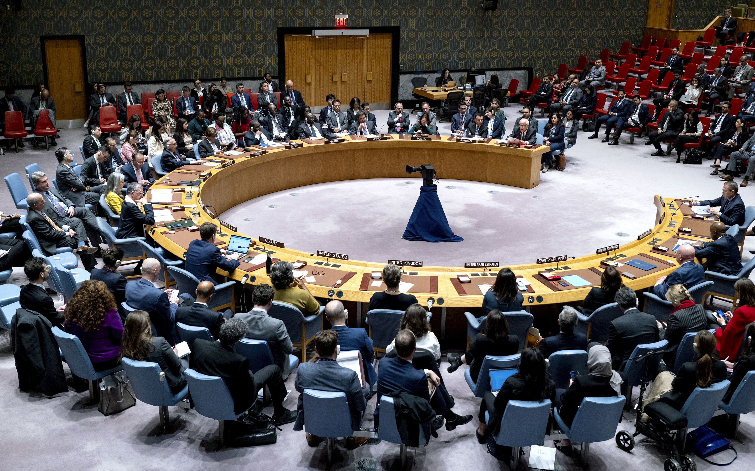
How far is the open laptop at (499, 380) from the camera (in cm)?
475.0
